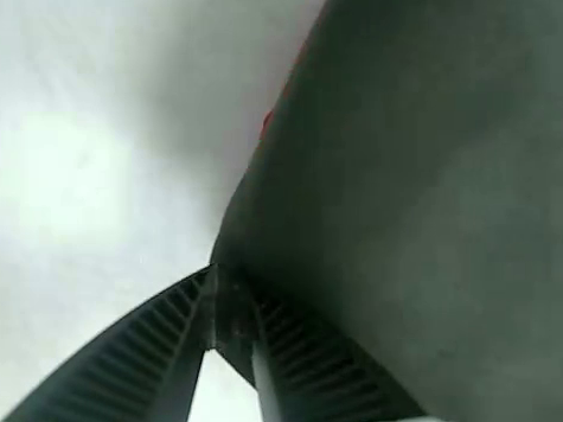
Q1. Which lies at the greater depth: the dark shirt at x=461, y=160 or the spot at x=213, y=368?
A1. spot at x=213, y=368

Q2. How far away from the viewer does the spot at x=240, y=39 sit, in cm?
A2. 15.7

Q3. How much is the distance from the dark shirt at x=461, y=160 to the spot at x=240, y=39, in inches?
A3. 2.9

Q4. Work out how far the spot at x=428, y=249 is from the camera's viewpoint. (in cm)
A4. 16.5

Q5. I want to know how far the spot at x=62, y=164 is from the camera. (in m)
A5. 0.166

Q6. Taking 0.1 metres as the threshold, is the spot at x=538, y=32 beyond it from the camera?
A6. Yes.

